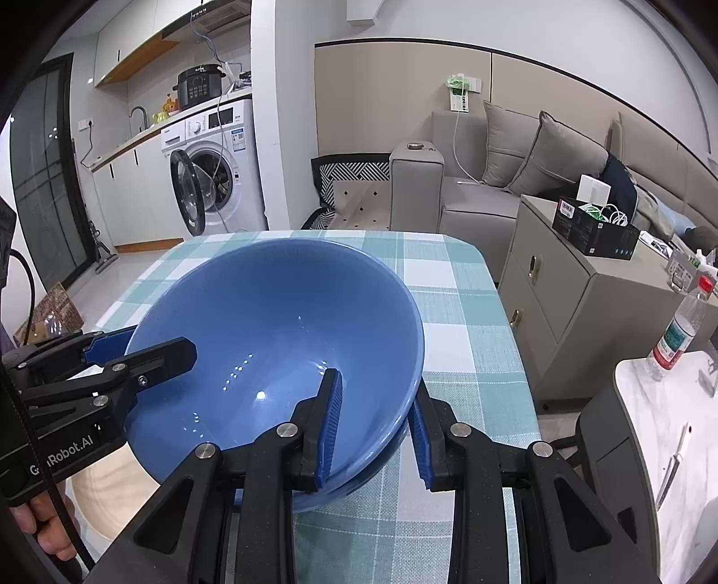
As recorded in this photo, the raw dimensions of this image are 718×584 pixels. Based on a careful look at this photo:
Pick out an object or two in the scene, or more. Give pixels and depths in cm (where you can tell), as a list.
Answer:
- water bottle (677,333)
- grey cabinet (574,288): 42.0 cm
- large blue bowl (268,315): 19.0 cm
- pale wooden plate (103,488)

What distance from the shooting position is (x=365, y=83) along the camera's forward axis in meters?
1.20

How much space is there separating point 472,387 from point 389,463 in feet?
0.37

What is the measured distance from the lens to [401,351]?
0.419 ft

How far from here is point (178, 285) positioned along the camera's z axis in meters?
0.15

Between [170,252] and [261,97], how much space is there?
896 mm

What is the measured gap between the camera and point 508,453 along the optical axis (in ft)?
0.22

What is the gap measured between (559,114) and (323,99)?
1.47 m

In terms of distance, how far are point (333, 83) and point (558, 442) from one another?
198.2 cm

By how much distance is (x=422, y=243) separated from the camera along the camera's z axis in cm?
48.8

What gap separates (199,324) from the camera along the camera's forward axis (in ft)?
0.54

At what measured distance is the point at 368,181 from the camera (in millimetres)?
1606

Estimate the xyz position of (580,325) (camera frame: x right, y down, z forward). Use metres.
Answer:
(0.400, 0.029, 0.416)

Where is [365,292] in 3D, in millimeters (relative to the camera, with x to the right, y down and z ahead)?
(-4, -11, 161)

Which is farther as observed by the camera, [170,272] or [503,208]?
[503,208]

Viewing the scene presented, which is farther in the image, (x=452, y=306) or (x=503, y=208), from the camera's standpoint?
(x=503, y=208)

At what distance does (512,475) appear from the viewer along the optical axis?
6.1cm

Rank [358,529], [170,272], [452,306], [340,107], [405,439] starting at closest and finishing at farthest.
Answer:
[358,529]
[405,439]
[452,306]
[170,272]
[340,107]
